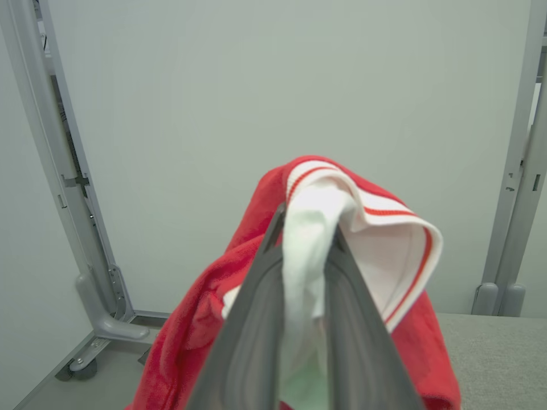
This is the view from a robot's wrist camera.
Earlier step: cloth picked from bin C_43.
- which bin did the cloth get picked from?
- Bin C_43
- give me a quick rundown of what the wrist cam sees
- The gripper is holding up a red cloth item with white, red-striped trim. Behind it are pale panels with grey metal frames, standing on a grey floor.
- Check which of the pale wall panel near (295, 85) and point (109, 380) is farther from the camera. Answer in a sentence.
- Of the pair the pale wall panel near (295, 85) and point (109, 380), the one farther out is point (109, 380).
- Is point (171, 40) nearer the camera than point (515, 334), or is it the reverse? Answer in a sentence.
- The nearer to the camera, of point (171, 40) and point (515, 334), is point (515, 334).
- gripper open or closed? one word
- Closed
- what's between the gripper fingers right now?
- The white, red-striped part of a red cloth item is between the fingers.
